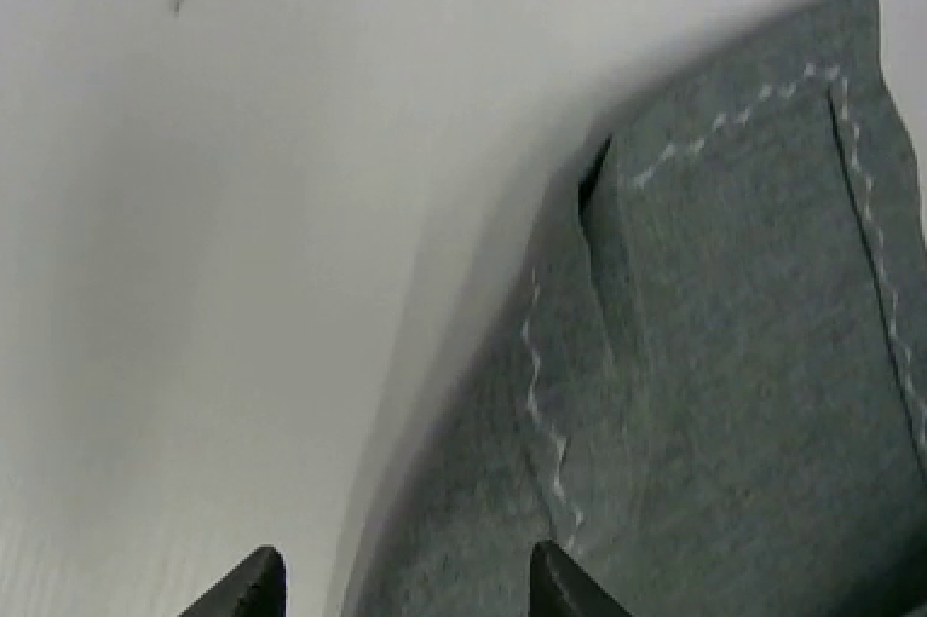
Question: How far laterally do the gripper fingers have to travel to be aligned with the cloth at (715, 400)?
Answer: Right: 101 mm.

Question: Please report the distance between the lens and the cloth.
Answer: ~304 mm.

